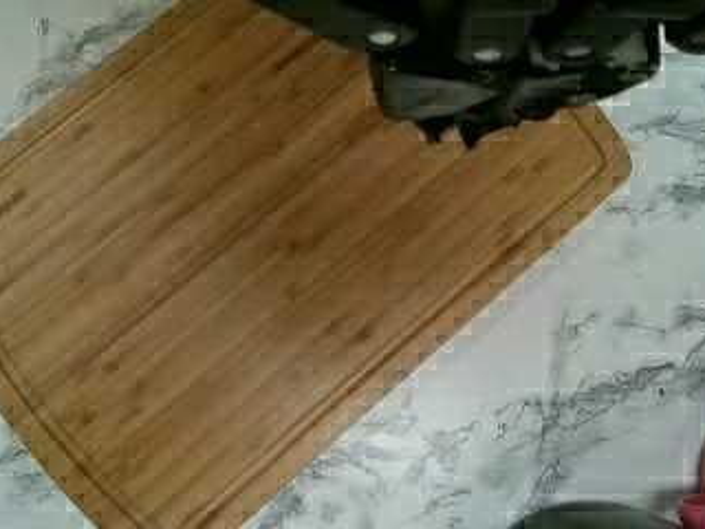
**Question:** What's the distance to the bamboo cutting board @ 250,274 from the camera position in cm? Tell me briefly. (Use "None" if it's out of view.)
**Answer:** Its depth is about 44 cm.

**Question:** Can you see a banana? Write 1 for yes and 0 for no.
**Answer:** 0

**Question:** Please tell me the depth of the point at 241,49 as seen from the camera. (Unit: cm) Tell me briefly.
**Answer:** 47 cm or so.

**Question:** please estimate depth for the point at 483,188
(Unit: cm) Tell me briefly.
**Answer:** 45 cm from the camera.

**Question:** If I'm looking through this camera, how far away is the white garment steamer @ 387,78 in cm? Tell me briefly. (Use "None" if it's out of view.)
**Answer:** None

